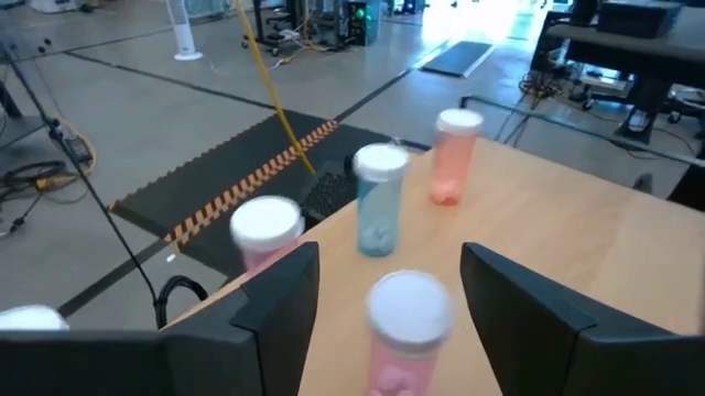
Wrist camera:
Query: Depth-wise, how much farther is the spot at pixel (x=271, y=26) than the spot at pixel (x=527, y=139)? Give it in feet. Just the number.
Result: 5.1
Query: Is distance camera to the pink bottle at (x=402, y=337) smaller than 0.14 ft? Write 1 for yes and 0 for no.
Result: 0
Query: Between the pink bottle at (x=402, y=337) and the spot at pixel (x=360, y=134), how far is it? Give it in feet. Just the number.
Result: 7.9
